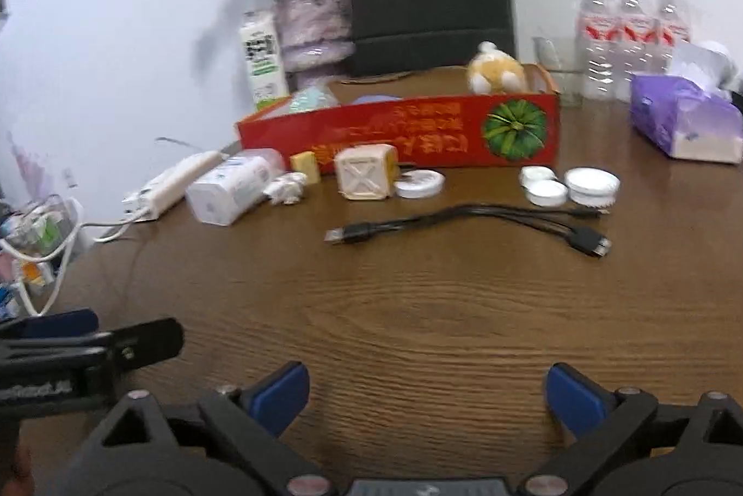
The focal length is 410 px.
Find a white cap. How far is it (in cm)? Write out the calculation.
Pixel: (547, 194)
Edge pixels: (525, 193), (568, 193)
Span in the image = 568 - 525 = 43 px
True span: about 3.2 cm
Distance = focal length * true span / span in the image = 410 * 3.2 / 43 = 30.5 cm
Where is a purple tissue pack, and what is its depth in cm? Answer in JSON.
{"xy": [689, 122], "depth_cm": 32.4}
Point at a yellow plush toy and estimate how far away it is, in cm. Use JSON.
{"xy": [493, 73], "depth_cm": 33.7}
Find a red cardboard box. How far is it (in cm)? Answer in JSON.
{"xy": [438, 125], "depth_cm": 34.2}
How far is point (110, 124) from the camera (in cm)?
87.8
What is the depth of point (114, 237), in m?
0.359
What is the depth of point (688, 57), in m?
0.361
